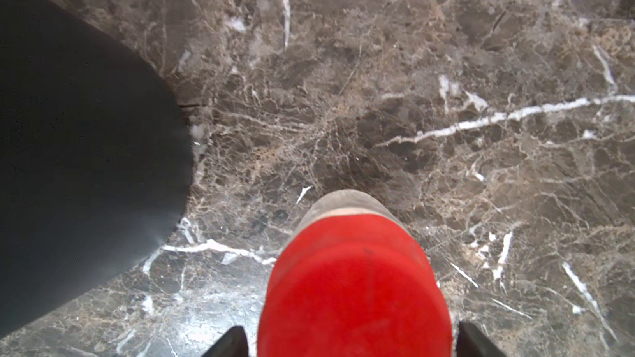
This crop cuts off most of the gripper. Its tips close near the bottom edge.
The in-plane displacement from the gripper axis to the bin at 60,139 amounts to 11.9 centimeters to the left and 5.8 centimeters up.
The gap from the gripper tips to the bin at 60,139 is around 13.8 centimeters.
